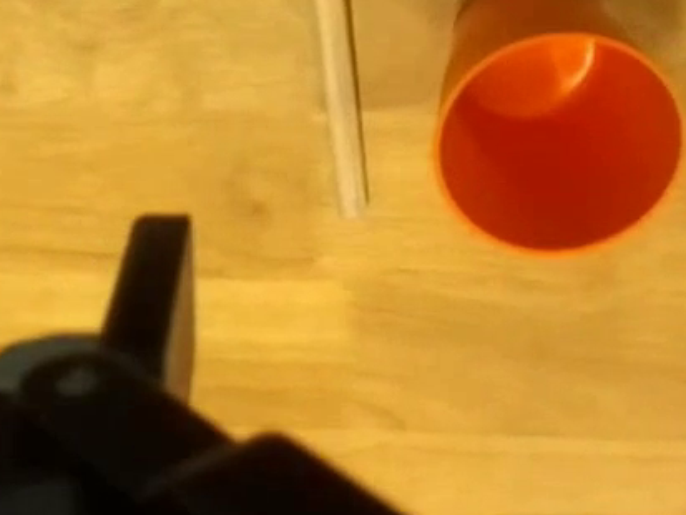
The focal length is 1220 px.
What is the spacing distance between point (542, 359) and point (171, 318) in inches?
16.11

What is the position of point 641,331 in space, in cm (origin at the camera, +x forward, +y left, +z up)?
(51.5, -12.3, -3.0)

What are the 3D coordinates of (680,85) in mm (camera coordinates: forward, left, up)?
(459, -127, 65)

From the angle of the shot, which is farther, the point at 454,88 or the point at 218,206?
the point at 218,206

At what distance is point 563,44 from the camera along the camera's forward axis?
17.68 inches

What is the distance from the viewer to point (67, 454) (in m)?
0.106

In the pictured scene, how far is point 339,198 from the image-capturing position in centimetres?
48.5

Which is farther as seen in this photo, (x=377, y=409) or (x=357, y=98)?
(x=377, y=409)

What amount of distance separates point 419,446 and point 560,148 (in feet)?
0.543

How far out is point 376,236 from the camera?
496 mm

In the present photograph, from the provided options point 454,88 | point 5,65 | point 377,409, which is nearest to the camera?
point 454,88

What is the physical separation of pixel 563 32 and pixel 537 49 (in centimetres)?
6.9

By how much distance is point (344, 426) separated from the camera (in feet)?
1.789

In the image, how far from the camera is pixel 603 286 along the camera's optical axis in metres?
0.505

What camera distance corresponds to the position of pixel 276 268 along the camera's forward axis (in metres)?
0.505

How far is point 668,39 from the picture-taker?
44.9cm

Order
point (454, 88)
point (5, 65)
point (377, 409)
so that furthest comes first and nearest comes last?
point (377, 409)
point (5, 65)
point (454, 88)

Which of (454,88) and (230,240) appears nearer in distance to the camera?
(454,88)

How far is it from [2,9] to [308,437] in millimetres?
229

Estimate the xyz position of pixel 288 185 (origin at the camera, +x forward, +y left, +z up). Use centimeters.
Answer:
(48.5, 2.2, 2.9)

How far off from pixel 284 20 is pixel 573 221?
12.9 centimetres

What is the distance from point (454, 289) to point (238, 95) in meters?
0.122

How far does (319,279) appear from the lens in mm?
508
